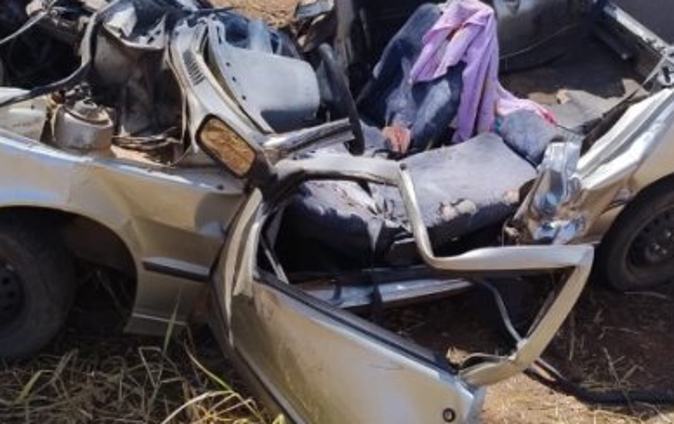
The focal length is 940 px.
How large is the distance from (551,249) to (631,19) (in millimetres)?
2769

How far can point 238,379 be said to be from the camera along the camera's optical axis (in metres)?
3.57

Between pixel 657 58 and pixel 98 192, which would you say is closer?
pixel 98 192

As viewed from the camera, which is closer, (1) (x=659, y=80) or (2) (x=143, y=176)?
(2) (x=143, y=176)

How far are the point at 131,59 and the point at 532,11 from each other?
251 centimetres

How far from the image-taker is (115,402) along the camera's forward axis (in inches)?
137

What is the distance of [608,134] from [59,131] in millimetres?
2195

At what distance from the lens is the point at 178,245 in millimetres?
3352

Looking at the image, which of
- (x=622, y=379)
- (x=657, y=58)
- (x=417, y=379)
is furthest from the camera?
(x=657, y=58)

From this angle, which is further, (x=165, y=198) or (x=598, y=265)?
(x=598, y=265)

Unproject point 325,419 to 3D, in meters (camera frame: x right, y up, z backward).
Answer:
(-0.03, -0.60, -2.79)

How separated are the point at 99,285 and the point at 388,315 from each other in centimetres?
117

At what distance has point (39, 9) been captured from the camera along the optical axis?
3.83 m

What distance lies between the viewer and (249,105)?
3.23m

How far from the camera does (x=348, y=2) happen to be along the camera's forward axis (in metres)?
4.67

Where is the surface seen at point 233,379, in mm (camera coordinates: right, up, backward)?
(-377, -617, -3572)

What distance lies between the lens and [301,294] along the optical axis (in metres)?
2.79

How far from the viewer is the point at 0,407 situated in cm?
342

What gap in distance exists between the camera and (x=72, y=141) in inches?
127

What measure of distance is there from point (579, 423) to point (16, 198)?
7.38 feet

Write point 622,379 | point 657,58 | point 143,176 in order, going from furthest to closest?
point 657,58
point 622,379
point 143,176

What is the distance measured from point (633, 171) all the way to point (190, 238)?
183 centimetres

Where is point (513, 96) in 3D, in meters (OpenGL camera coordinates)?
(0.90, 0.59, -4.70)
